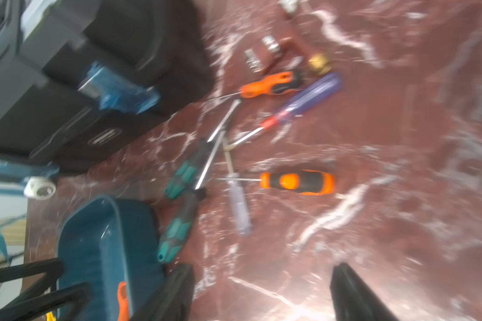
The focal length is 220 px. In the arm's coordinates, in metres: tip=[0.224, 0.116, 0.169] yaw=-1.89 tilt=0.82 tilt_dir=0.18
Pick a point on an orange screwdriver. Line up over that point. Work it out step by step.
Orange screwdriver: at (309, 182)
Spot straight below the gripper: (329, 234)
Offset right in the picture ≈ -0.012 m
Offset up in the picture ≈ 0.050 m
Picture right, in the arm's axes = (cos(yaw), sin(yaw)) = (cos(-1.89), sin(-1.89)) = (-0.314, -0.949)
Picture up, in the arm's axes = (-sin(yaw), cos(yaw)) = (0.949, -0.314)
Move = offset right * picture right + offset up * picture up = -0.012 * (-0.314, -0.949) + 0.050 * (0.949, -0.314) = (0.051, -0.004) m
Target = tip + move = (0.224, 0.116) + (0.051, -0.004) = (0.275, 0.112) m
Length of the move = sqrt(0.051^2 + (-0.004)^2) = 0.051 m
Lined up before moving (within 0.02 m)? 0.051 >= 0.02, so no
